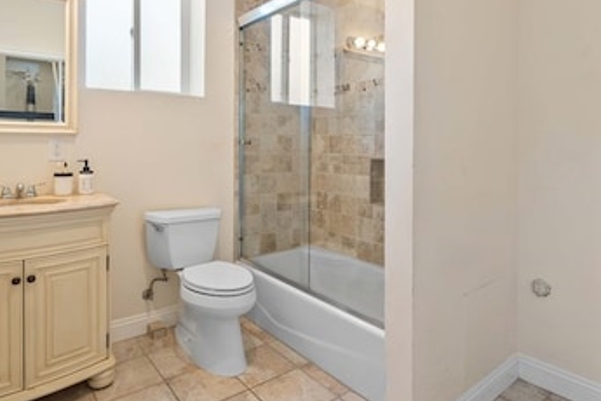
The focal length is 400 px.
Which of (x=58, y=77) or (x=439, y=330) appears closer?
(x=439, y=330)

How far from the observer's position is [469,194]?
164cm

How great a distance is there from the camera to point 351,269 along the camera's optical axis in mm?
2626

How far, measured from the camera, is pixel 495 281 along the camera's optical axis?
1.86 m

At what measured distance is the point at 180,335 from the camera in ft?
7.75

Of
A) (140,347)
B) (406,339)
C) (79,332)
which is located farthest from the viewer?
(140,347)

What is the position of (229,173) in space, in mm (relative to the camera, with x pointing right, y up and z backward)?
(-484, 207, -2689)

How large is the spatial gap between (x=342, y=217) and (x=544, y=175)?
1.27 meters

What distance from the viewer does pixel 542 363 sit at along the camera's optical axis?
6.45 ft

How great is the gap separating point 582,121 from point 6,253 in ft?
7.88

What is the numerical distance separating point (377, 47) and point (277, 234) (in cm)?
139

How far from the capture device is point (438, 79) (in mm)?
1407

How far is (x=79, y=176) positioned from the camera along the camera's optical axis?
207cm

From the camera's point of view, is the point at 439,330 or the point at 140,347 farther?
the point at 140,347

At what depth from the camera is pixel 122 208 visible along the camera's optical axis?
2.30 meters

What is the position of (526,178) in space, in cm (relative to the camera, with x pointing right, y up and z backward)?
(105, 12, -189)

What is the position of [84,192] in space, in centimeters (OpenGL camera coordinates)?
(-112, 6, -207)

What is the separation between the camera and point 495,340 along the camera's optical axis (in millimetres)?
1898

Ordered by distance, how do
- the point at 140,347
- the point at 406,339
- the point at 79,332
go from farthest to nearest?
the point at 140,347
the point at 79,332
the point at 406,339

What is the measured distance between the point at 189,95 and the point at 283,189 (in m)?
0.91

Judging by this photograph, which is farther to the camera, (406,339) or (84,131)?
(84,131)

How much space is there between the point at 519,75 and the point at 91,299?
7.21ft

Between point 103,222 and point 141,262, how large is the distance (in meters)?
0.64
